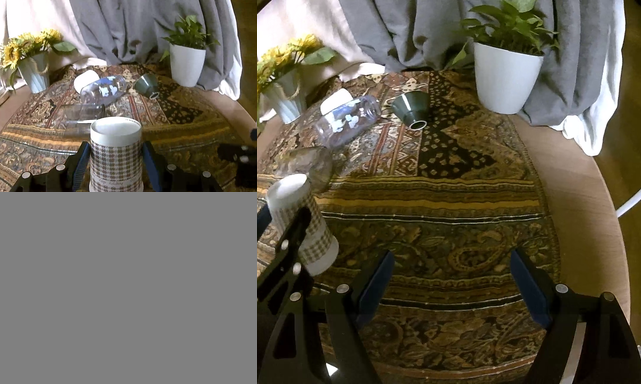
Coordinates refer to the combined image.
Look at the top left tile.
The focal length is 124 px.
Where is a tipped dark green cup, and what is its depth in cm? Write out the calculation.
Position in the image: (146, 85)
Endpoints: (143, 74), (148, 98)
Span in the image = √((148 − 143)² + (98 − 74)²) = 25 px
True span ≈ 6.7 cm
Distance = focal length × true span / span in the image = 124 × 6.7 / 25 = 33.2 cm
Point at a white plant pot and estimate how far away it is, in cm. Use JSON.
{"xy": [187, 67], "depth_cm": 35.0}
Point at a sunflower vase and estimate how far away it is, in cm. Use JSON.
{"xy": [35, 75], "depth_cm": 39.9}
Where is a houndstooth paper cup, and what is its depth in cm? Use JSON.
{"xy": [115, 161], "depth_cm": 9.9}
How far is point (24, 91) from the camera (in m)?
0.50
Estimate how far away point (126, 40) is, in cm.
45.5
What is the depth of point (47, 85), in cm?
47.7
